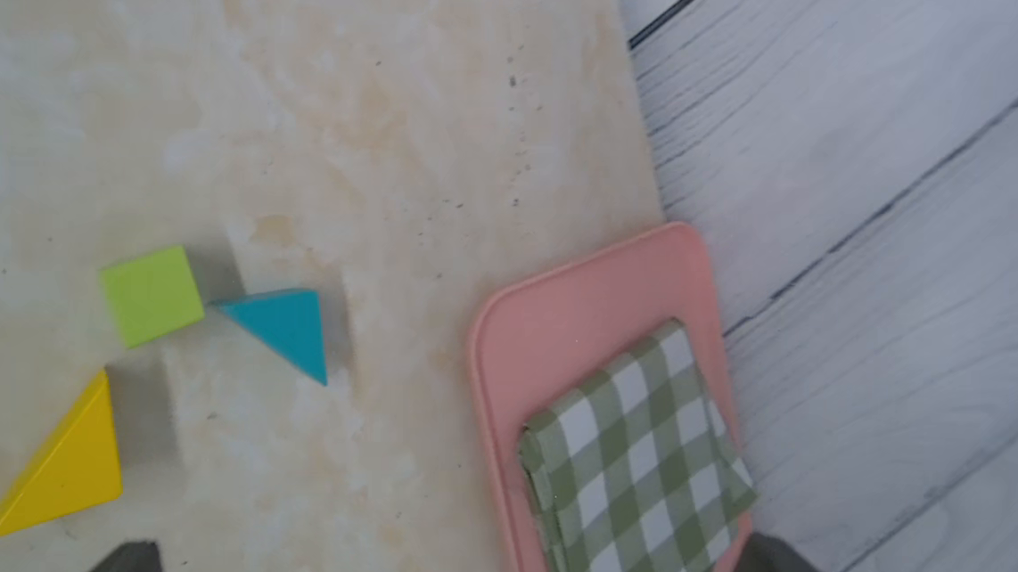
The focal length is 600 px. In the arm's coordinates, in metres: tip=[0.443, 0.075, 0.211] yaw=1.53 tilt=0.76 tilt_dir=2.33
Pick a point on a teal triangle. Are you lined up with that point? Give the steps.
Teal triangle: pixel (280, 317)
Where the gripper would land if lowered vertically: (207, 353)
Error right in the image ≈ 0.024 m
Error up in the image ≈ 0.016 m
Image right, in the arm's axes = (cos(yaw), sin(yaw)) = (cos(1.53), sin(1.53)) = (0.041, 0.999)
Image up, in the arm's axes = (-sin(yaw), cos(yaw)) = (-0.999, 0.041)
Move = error right * image right + error up * image up = 0.024 * (0.041, 0.999) + 0.016 * (-0.999, 0.041) = (-0.015, 0.025) m
Goal = tip + move = (0.443, 0.075) + (-0.015, 0.025) = (0.428, 0.100) m
Distance to move = sqrt((-0.015)^2 + 0.025^2) = 0.029 m
Lined up (within 0.02 m)? 0.029 >= 0.02, so no
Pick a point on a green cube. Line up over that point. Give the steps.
Green cube: pixel (149, 287)
Where the gripper would land if lowered vertically: (207, 353)
Error right in the image ≈ -0.026 m
Error up in the image ≈ 0.029 m
Image right, in the arm's axes = (cos(yaw), sin(yaw)) = (cos(1.53), sin(1.53)) = (0.041, 0.999)
Image up, in the arm's axes = (-sin(yaw), cos(yaw)) = (-0.999, 0.041)
Move = error right * image right + error up * image up = -0.026 * (0.041, 0.999) + 0.029 * (-0.999, 0.041) = (-0.030, -0.025) m
Goal = tip + move = (0.443, 0.075) + (-0.030, -0.025) = (0.413, 0.050) m
Distance to move = sqrt((-0.030)^2 + (-0.025)^2) = 0.039 m
Lined up before moving (within 0.02 m)? 0.039 >= 0.02, so no
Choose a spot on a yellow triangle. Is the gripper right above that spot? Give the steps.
Yellow triangle: pixel (71, 477)
Where the gripper would land if lowered vertically: (207, 353)
Error right in the image ≈ -0.050 m
Error up in the image ≈ -0.032 m
Image right, in the arm's axes = (cos(yaw), sin(yaw)) = (cos(1.53), sin(1.53)) = (0.041, 0.999)
Image up, in the arm's axes = (-sin(yaw), cos(yaw)) = (-0.999, 0.041)
Move = error right * image right + error up * image up = -0.050 * (0.041, 0.999) + (-0.032) * (-0.999, 0.041) = (0.030, -0.051) m
Goal = tip + move = (0.443, 0.075) + (0.030, -0.051) = (0.473, 0.024) m
Distance to move = sqrt(0.030^2 + (-0.051)^2) = 0.059 m
Lined up (within 0.02 m)? 0.059 >= 0.02, so no
